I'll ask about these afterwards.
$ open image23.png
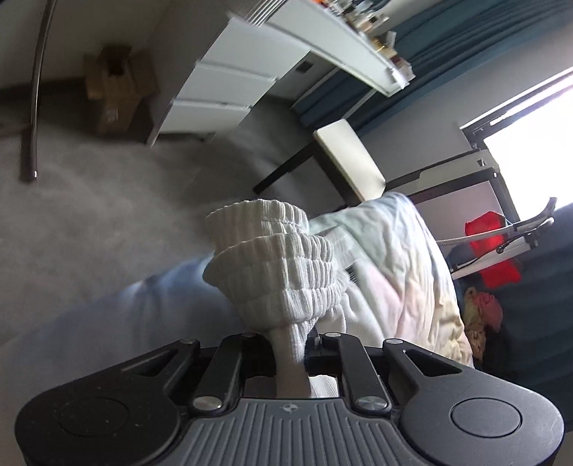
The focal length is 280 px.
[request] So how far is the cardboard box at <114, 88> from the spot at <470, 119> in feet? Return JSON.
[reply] {"answer_ft": 5.9}
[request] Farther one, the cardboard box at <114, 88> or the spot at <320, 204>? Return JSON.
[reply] {"answer": "spot at <320, 204>"}
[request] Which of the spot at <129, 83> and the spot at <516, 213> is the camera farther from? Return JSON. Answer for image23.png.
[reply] {"answer": "spot at <516, 213>"}
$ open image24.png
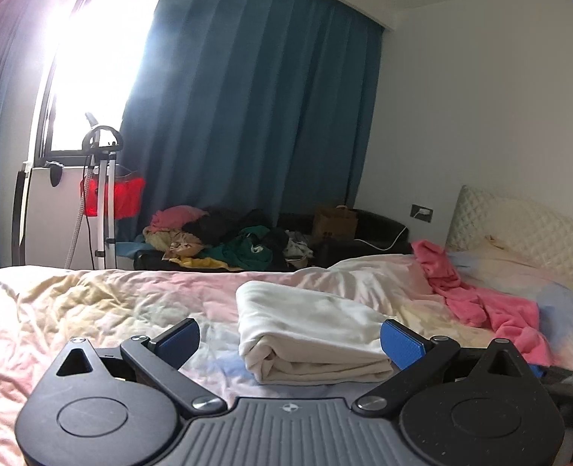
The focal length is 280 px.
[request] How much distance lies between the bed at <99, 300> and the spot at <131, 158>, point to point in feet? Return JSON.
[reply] {"answer_ft": 3.8}
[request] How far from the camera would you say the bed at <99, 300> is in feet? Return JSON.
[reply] {"answer_ft": 1.8}
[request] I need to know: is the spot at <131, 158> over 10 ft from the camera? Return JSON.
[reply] {"answer": false}
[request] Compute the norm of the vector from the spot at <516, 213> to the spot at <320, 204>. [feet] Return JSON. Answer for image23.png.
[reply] {"answer_ft": 4.1}
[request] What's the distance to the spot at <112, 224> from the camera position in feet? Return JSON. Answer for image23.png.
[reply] {"answer_ft": 2.6}
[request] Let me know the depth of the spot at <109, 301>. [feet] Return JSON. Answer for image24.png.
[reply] {"answer_ft": 1.8}
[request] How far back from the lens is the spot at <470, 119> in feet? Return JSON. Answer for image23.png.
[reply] {"answer_ft": 4.4}
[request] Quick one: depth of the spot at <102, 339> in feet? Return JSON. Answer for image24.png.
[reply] {"answer_ft": 1.4}
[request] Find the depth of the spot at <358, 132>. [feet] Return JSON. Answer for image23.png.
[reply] {"answer_ft": 5.6}
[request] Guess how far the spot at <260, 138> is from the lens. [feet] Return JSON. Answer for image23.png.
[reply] {"answer_ft": 4.8}
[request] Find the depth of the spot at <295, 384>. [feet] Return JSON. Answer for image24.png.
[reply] {"answer_ft": 1.4}
